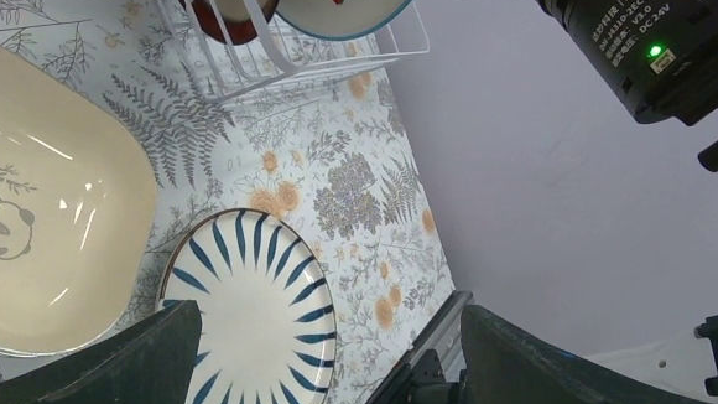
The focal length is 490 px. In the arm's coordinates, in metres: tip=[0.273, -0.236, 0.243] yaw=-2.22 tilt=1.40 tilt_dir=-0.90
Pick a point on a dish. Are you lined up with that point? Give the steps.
Dish: at (52, 182)
Where the gripper would land if lowered vertically: (14, 375)
Error right in the image ~ -0.016 m (measured parallel to the ground, though from here the point appears right of the landing spot)
Error up in the image ~ 0.107 m
Image right, in the arm's axes = (cos(yaw), sin(yaw)) = (cos(-2.22), sin(-2.22)) = (-0.605, -0.797)
Image up, in the arm's axes = (-sin(yaw), cos(yaw)) = (0.797, -0.605)
Move = error right * image right + error up * image up = -0.016 * (-0.605, -0.797) + 0.107 * (0.797, -0.605) = (0.095, -0.052) m
Goal = tip + move = (0.273, -0.236) + (0.095, -0.052) = (0.368, -0.288) m
Length of the move = sqrt(0.095**2 + (-0.052)**2) = 0.108 m
Lined up (within 0.02 m)? 0.108 >= 0.02, so no
